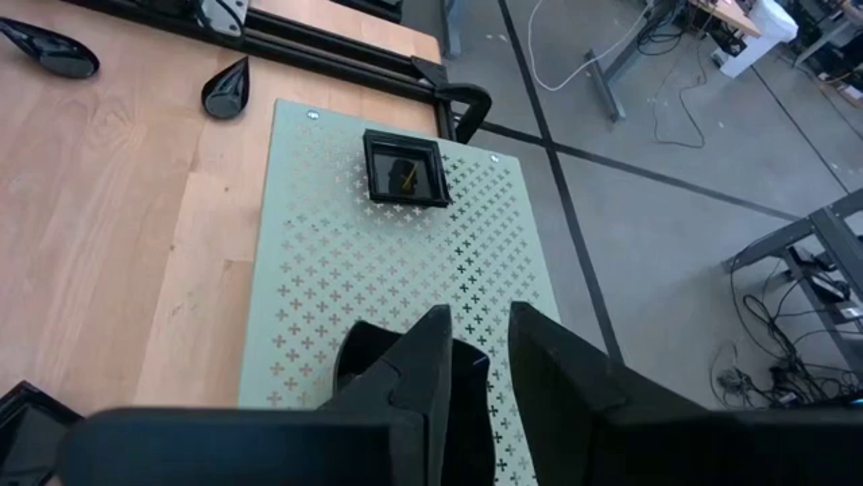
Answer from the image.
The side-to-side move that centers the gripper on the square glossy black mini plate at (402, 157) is 0.035 m to the left.
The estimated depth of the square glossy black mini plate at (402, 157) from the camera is 0.351 m.
